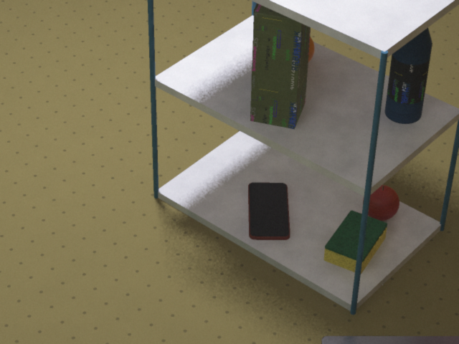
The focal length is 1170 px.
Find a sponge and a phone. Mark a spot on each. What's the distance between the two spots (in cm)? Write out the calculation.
Sponge: pixel (348, 241), depth ≈ 199.2 cm
Phone: pixel (268, 211), depth ≈ 208.8 cm
Gap across the image ≈ 14.0 cm
Depth gap = 208.8 - 199.2 = 9.6 cm
Distance = √(gap across the image² + depth gap²) = √(14.0² + 9.6²) = 17.0 cm
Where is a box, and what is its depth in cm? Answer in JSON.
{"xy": [278, 68], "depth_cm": 181.2}
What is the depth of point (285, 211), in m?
2.091
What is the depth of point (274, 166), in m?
2.199
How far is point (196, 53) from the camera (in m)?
2.040
